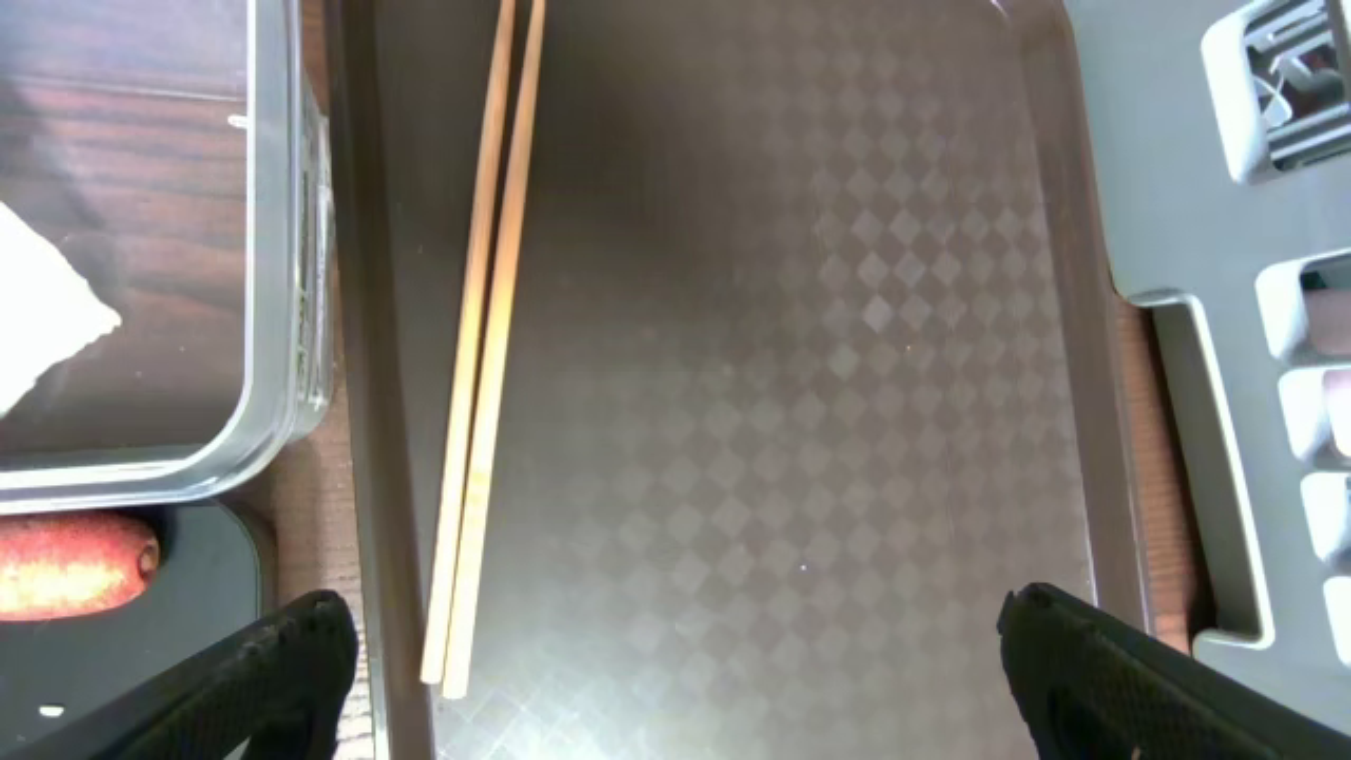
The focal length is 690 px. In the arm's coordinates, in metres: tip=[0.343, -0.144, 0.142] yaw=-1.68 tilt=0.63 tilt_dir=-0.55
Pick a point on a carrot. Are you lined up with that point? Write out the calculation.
Carrot: at (77, 571)
Where the gripper would land if lowered vertically: (550, 523)
Offset right in the picture ≈ -0.125 m
Offset up in the picture ≈ -0.009 m
Picture right, in the arm's axes = (cos(yaw), sin(yaw)) = (cos(-1.68), sin(-1.68)) = (-0.109, -0.994)
Picture up, in the arm's axes = (-sin(yaw), cos(yaw)) = (0.994, -0.109)
Move = offset right · picture right + offset up · picture up = -0.125 · (-0.109, -0.994) + (-0.009) · (0.994, -0.109) = (0.005, 0.125) m
New position = tip + move = (0.343, -0.144) + (0.005, 0.125) = (0.348, -0.019) m
Distance to move = √(0.005² + 0.125²) = 0.125 m
Lined up (within 0.02 m)? 0.125 ≥ 0.02, so no
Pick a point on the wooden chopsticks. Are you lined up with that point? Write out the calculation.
Wooden chopsticks: at (495, 336)
Where the gripper would land if lowered vertically: (550, 523)
Offset right in the picture ≈ -0.021 m
Offset up in the picture ≈ 0.062 m
Picture right, in the arm's axes = (cos(yaw), sin(yaw)) = (cos(-1.68), sin(-1.68)) = (-0.109, -0.994)
Picture up, in the arm's axes = (-sin(yaw), cos(yaw)) = (0.994, -0.109)
Move = offset right · picture right + offset up · picture up = -0.021 · (-0.109, -0.994) + 0.062 · (0.994, -0.109) = (0.064, 0.014) m
New position = tip + move = (0.343, -0.144) + (0.064, 0.014) = (0.407, -0.130) m
Distance to move = √(0.064² + 0.014²) = 0.066 m
Lined up (within 0.02 m)? 0.066 ≥ 0.02, so no
